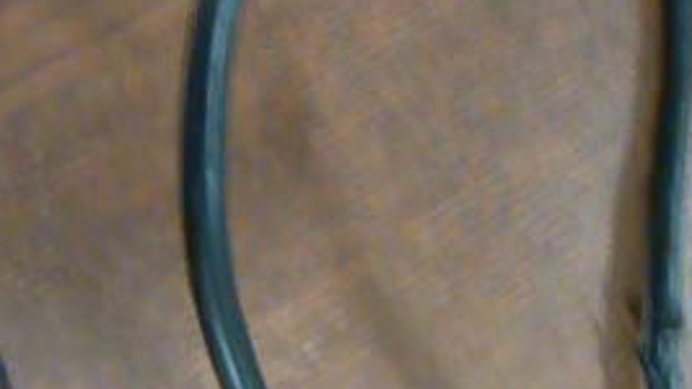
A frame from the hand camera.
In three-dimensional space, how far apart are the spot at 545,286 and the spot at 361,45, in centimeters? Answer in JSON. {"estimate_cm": 5.5}
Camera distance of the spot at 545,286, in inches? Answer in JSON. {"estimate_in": 6.0}
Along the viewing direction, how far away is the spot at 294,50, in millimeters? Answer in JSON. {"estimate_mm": 141}
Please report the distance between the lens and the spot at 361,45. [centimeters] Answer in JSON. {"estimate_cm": 14.2}
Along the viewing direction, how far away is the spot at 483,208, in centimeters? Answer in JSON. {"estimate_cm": 14.9}
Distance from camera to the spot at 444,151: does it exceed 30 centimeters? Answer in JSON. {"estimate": false}
